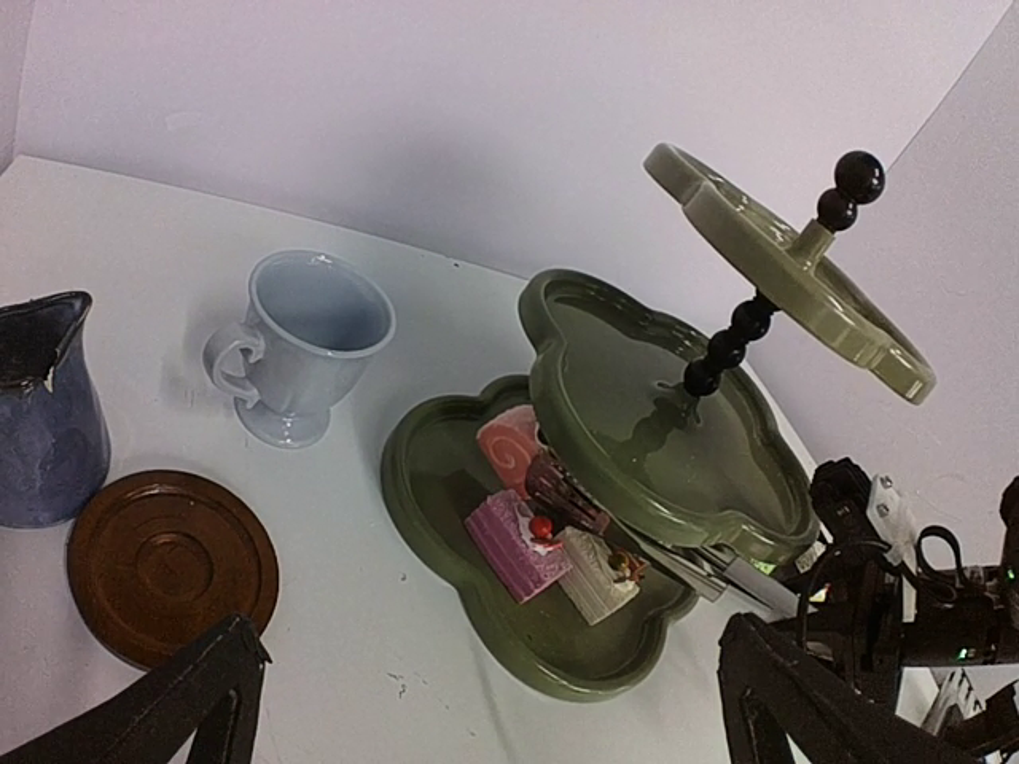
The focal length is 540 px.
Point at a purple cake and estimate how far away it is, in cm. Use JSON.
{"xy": [518, 543], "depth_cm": 31.7}
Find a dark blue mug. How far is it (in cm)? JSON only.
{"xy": [46, 420], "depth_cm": 18.0}
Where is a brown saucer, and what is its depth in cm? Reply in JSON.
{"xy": [167, 561], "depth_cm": 22.3}
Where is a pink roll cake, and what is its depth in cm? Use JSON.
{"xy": [513, 444], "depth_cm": 35.0}
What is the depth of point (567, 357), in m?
0.299
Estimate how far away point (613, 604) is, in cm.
32.9
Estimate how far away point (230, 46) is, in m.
0.371
